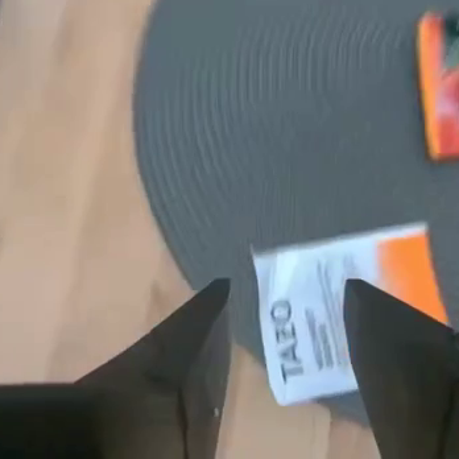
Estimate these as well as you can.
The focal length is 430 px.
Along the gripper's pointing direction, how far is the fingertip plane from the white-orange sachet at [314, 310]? 7 centimeters
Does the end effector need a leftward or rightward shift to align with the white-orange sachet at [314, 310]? right
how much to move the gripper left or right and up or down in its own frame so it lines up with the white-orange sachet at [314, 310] 2 centimeters right, 5 centimeters down
